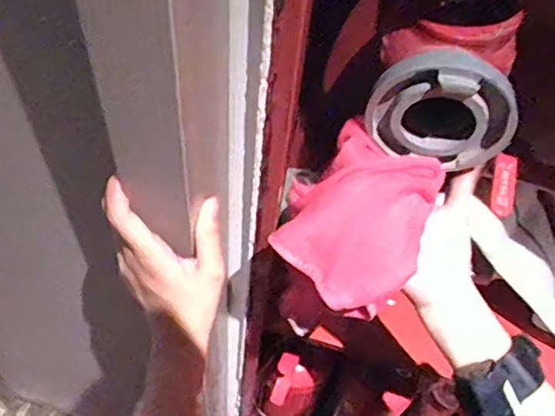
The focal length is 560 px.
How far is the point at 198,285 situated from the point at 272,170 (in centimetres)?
10.5

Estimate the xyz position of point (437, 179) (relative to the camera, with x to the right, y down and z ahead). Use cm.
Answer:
(12.4, -2.2, 43.7)

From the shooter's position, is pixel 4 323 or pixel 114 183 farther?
pixel 4 323

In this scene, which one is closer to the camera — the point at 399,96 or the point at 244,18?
the point at 244,18

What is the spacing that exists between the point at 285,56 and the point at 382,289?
189mm

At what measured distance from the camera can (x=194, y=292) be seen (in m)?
0.397

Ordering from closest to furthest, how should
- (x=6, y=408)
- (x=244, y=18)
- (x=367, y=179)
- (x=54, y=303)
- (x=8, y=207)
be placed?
(x=244, y=18) < (x=367, y=179) < (x=8, y=207) < (x=54, y=303) < (x=6, y=408)

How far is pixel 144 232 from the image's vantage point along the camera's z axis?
0.381m

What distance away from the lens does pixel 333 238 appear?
422mm

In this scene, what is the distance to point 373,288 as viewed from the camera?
1.392 ft

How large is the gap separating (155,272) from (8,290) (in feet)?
3.252

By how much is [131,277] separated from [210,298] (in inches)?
2.34

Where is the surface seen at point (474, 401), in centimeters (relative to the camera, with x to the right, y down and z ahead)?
(13.7, 13.5, 39.3)

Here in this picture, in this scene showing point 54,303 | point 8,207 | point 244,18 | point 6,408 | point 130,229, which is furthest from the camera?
point 6,408

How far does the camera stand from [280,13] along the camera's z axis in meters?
0.319

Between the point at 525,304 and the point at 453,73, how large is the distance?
1.241ft

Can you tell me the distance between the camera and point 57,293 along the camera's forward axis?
1248mm

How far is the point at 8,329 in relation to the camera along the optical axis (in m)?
1.281

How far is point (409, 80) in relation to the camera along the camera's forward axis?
38.4cm

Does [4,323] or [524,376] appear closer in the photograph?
[524,376]

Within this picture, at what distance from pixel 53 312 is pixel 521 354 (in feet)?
3.598

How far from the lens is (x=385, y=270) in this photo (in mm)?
425

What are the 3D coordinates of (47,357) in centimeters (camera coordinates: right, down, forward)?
(-54.0, 35.1, 132.5)
